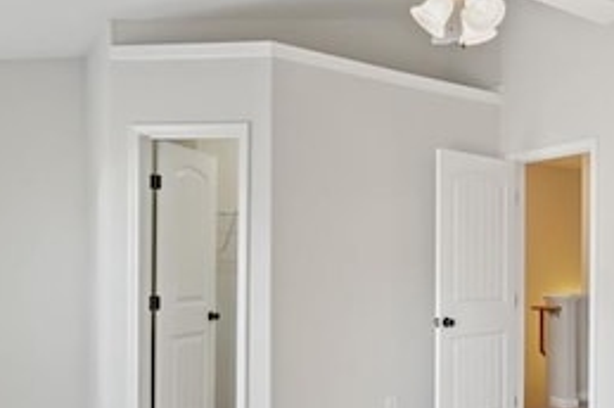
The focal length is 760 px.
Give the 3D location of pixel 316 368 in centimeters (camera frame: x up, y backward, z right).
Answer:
(-98, -454, 7)

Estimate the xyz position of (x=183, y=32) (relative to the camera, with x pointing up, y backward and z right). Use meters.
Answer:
(1.05, -5.15, -0.71)

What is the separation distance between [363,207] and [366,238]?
0.19 metres

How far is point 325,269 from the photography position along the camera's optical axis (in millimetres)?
4617

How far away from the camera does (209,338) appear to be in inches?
212

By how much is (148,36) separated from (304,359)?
2194 millimetres

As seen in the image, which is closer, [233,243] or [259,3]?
[259,3]

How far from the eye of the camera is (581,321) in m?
6.43

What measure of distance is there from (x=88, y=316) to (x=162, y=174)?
4.25 ft

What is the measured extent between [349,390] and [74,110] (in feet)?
9.01

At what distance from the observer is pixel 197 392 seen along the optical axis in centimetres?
521

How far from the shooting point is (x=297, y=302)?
4.52 meters

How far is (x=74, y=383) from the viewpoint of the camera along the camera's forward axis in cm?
568

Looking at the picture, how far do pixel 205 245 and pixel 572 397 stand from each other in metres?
3.37

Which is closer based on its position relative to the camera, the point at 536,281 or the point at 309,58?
the point at 309,58

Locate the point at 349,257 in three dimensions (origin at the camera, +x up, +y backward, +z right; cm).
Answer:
(-33, -469, 27)

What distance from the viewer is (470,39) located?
2.60 meters

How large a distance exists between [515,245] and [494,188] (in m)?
0.43

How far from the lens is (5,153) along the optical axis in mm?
5685

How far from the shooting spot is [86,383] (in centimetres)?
563

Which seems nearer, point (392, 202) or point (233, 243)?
point (392, 202)
